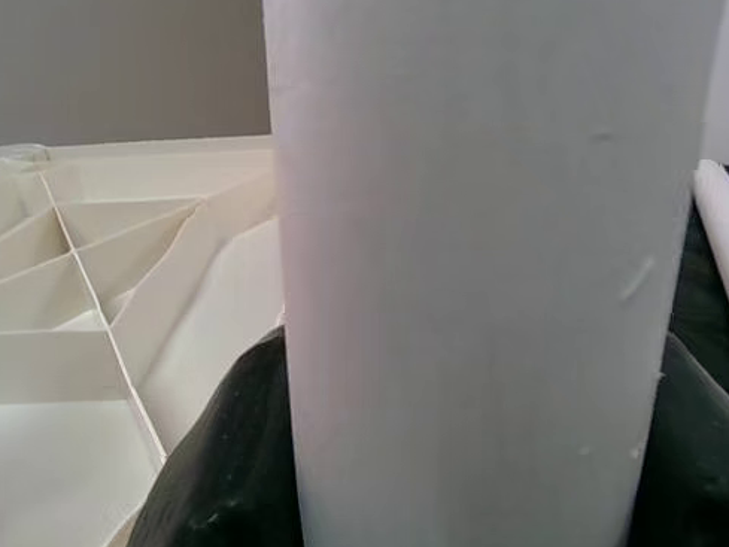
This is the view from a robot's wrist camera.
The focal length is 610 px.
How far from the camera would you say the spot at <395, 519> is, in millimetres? The depth is 55 millimetres.
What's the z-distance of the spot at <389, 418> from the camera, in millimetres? The camera is 53 millimetres from the spot at <389, 418>.
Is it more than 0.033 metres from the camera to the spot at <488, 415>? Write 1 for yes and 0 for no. 1
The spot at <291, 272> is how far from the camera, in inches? Roughly 2.2 inches from the viewpoint.
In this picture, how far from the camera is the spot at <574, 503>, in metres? Somewhere near 0.055 metres.
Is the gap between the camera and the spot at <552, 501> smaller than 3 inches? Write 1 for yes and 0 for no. 1
